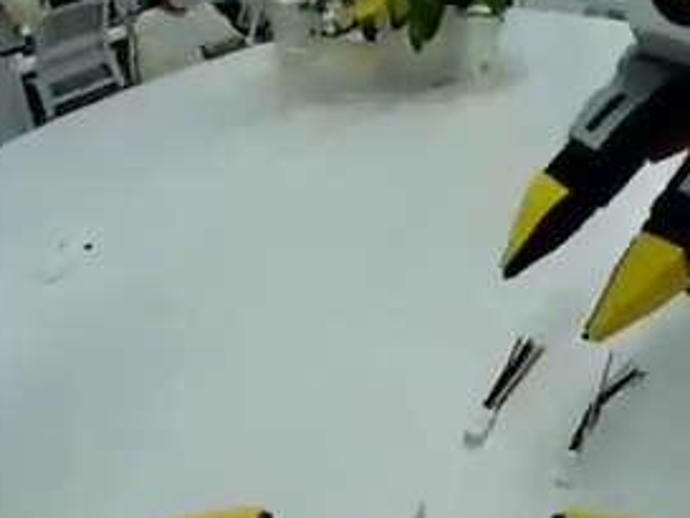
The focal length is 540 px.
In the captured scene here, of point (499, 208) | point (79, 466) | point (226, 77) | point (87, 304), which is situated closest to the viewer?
point (79, 466)

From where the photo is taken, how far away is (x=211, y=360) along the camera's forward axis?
0.311 m

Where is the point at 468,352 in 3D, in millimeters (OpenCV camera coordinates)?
(69, 53, 294)

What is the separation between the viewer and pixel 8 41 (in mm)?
3536

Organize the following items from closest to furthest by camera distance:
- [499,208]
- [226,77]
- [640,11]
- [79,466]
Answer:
1. [640,11]
2. [79,466]
3. [499,208]
4. [226,77]

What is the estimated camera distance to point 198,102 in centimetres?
84.9

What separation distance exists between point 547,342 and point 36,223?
1.696 ft

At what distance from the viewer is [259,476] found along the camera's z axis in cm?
23.7

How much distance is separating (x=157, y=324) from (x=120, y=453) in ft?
0.358

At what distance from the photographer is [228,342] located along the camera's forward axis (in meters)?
0.324

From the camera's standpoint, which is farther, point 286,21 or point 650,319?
point 286,21

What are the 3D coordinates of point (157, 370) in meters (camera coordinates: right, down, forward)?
(-0.115, 0.066, 0.307)

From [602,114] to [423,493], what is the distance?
0.189 m

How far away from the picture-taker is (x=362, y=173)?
1.704ft

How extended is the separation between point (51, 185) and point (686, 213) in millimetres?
674

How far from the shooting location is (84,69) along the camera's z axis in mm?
2858

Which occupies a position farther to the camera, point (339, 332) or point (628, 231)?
point (628, 231)

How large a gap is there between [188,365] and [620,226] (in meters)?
0.340

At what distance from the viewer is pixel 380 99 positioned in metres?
0.749

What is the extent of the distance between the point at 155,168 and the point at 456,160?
348mm

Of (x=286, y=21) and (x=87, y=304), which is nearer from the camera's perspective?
(x=87, y=304)

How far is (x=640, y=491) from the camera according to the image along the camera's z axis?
0.198m

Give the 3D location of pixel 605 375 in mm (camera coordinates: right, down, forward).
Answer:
(140, 64, 262)
